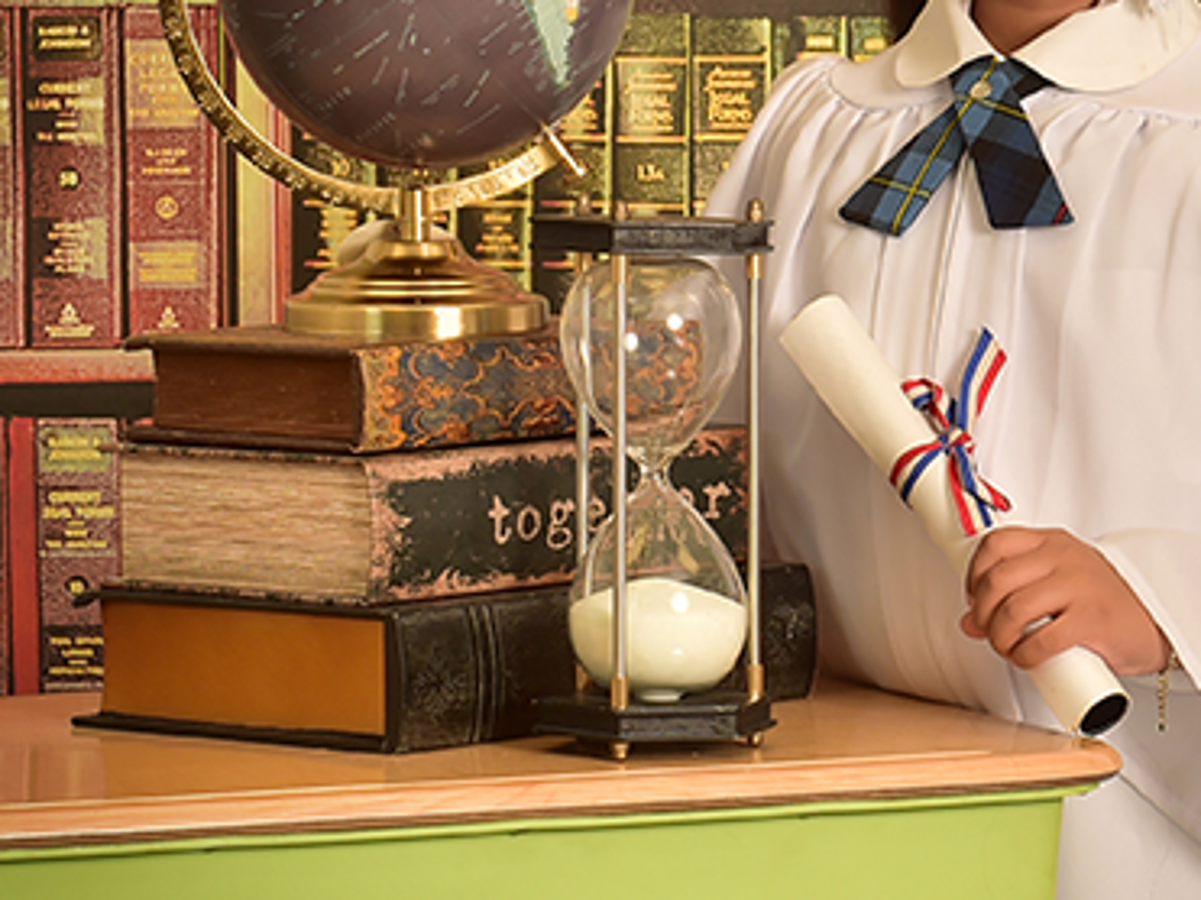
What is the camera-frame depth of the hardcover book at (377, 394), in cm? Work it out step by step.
Edge pixels: (156, 394), (572, 388)
Physical size across the line of sight ≈ 18.9 cm
Apparent size = sqrt((572 - 156)^2 + (394 - 388)^2) = 416 px
Focal length ≈ 4250 px
Distance from the camera = focal length * physical size / apparent size = 4250 * 18.9 / 416 = 193.1 cm
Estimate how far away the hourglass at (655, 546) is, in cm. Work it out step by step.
Edge pixels: (655, 216), (658, 743)
Physical size across the line of sight ≈ 22.9 cm
Apparent size = sqrt((658 - 655)^2 + (743 - 216)^2) = 527 px
Distance from the camera = focal length * physical size / apparent size = 4250 * 22.9 / 527 = 184.7 cm
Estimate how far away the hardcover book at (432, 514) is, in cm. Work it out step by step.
Edge pixels: (122, 526), (747, 510)
Physical size across the line of sight ≈ 28.2 cm
Apparent size = sqrt((747 - 122)^2 + (526 - 510)^2) = 625 px
Distance from the camera = focal length * physical size / apparent size = 4250 * 28.2 / 625 = 191.8 cm
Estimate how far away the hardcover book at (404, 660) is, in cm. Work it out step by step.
Edge pixels: (105, 674), (813, 656)
Physical size across the line of sight ≈ 31.7 cm
Apparent size = sqrt((813 - 105)^2 + (674 - 656)^2) = 708 px
Distance from the camera = focal length * physical size / apparent size = 4250 * 31.7 / 708 = 190.3 cm
